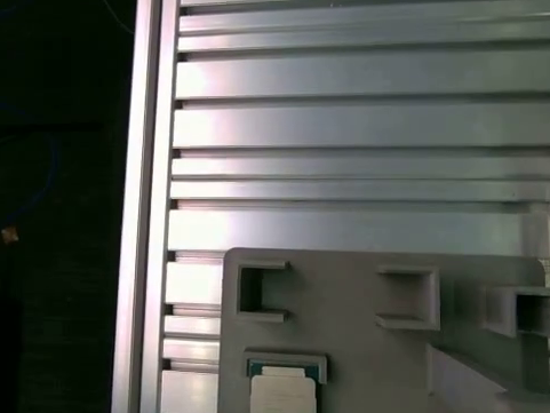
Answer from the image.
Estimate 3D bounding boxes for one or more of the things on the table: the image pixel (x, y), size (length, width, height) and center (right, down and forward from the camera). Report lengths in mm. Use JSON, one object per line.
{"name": "gray plastic fixture", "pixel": [413, 292], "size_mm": [38, 34, 41], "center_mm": [83, 58, 299]}
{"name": "gray plastic fixture", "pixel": [249, 293], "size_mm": [38, 31, 40], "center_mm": [-7, 56, 307]}

